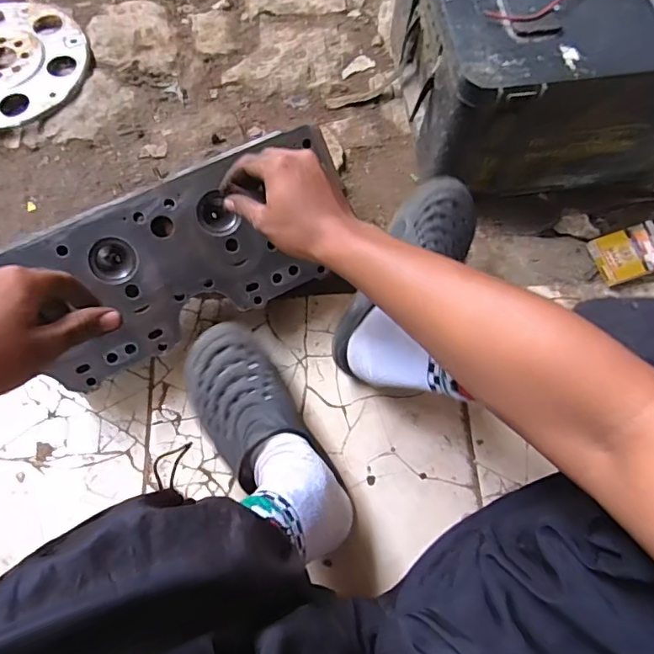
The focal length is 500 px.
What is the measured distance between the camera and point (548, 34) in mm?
583

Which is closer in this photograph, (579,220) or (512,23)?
(512,23)

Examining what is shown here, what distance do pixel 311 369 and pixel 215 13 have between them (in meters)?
0.665

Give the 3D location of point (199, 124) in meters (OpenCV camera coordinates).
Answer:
(-0.202, -0.315, 0.779)

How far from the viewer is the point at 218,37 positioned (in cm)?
85.3

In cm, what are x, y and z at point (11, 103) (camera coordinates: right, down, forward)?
(-49.1, -34.6, 76.4)

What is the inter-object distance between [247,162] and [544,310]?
0.297 meters

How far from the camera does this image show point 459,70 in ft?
1.866

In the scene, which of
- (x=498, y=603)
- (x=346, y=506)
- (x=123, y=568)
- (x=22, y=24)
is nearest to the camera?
(x=123, y=568)

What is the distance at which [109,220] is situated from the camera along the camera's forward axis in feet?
1.769

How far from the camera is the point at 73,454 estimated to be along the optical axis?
61.2cm

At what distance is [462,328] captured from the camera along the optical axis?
1.130ft

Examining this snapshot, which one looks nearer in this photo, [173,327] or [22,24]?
[173,327]

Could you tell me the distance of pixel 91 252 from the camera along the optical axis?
1.772ft

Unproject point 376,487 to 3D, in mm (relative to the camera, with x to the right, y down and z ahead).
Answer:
(59, 197, 613)

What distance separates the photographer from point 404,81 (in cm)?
81.6

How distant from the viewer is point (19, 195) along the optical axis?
72.8 centimetres

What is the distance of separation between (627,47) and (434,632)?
0.633 m

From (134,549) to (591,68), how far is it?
0.638m

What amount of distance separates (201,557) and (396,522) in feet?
1.211

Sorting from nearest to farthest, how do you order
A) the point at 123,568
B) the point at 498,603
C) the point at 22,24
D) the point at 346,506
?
the point at 123,568 → the point at 498,603 → the point at 346,506 → the point at 22,24

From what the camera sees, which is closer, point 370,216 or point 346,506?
point 346,506

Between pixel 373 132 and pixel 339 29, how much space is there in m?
0.218
